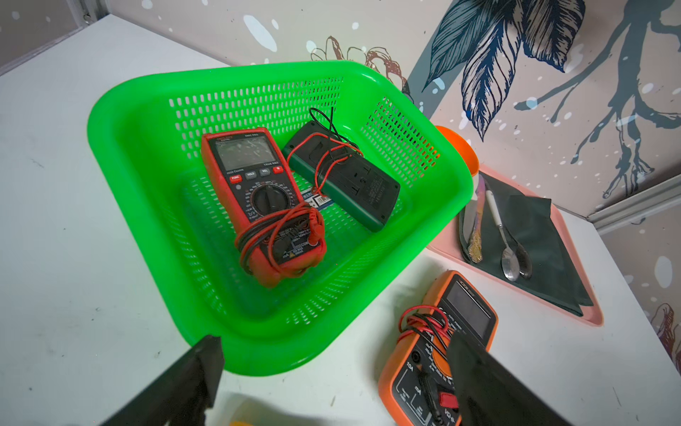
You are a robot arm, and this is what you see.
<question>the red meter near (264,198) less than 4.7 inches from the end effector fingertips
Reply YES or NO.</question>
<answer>NO</answer>
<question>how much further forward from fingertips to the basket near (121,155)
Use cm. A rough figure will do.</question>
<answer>11</answer>
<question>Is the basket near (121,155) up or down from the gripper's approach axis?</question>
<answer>up</answer>
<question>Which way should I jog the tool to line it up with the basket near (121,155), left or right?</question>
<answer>left</answer>
